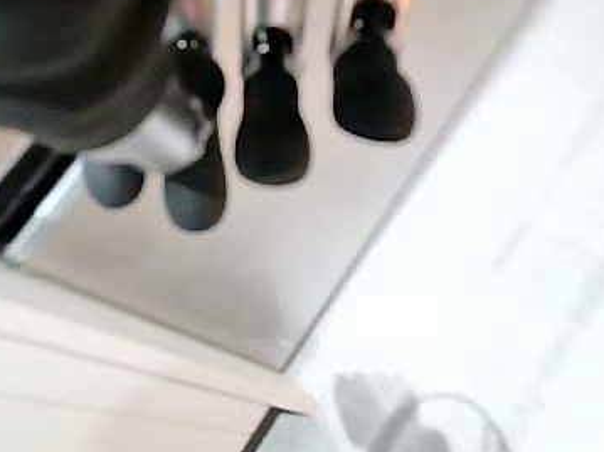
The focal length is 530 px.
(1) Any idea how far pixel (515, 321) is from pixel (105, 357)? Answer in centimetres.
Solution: 50.8
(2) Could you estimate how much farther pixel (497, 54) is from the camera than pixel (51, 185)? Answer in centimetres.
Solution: 56.6
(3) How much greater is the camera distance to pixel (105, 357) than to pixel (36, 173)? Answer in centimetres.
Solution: 6.2
